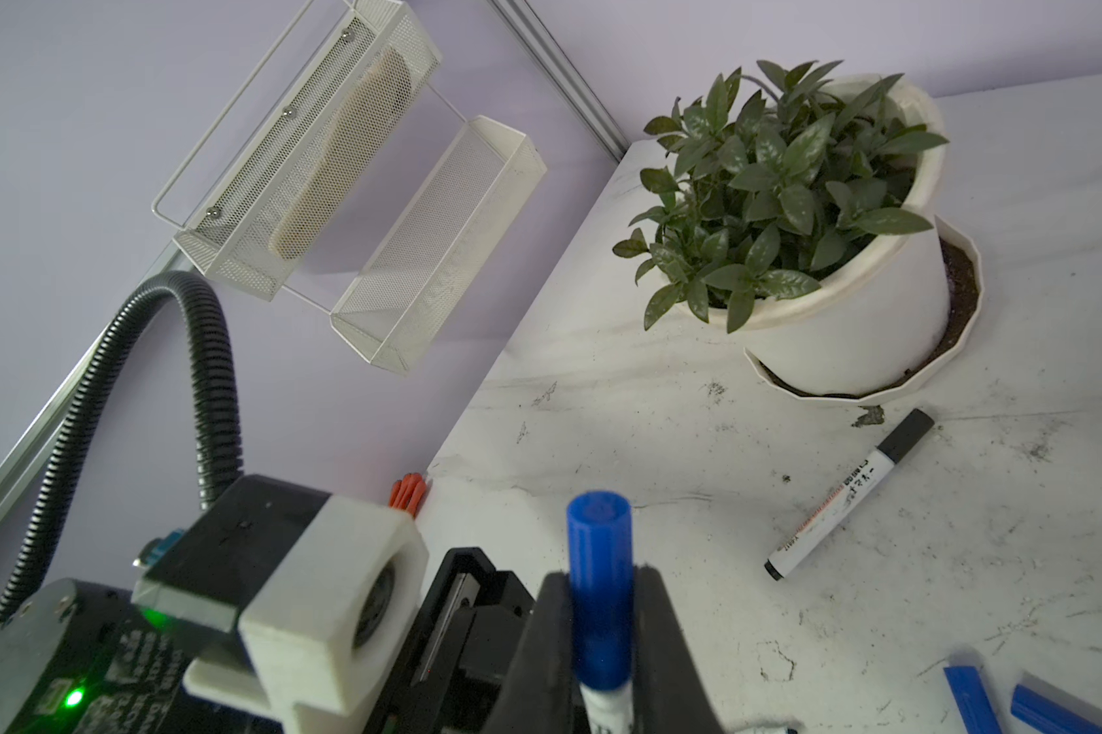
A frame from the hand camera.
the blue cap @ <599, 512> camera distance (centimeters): 8.3
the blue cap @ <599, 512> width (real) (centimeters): 1.2
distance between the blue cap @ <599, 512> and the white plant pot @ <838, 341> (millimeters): 224
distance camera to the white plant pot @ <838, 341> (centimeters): 25.6
